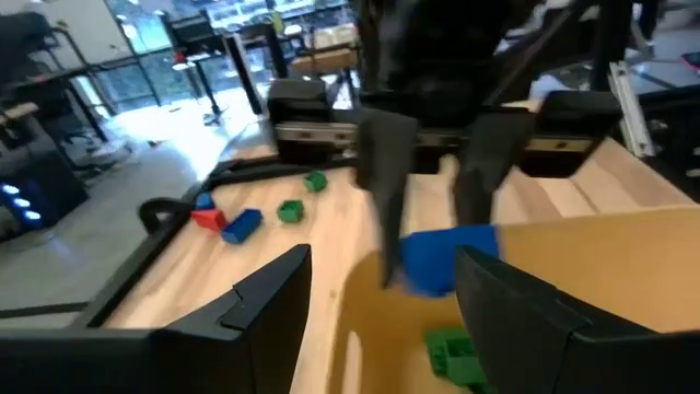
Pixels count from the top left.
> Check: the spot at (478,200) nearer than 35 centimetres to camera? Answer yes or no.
Yes.
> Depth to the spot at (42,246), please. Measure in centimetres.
It's roughly 257.8 centimetres from the lens.
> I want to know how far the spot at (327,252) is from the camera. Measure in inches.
18.8 inches, roughly.
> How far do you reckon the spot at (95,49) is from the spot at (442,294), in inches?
~201.3 inches
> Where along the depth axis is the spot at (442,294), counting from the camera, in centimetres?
Approximately 11.9 centimetres.
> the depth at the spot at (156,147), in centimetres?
Estimated at 412.5 centimetres.
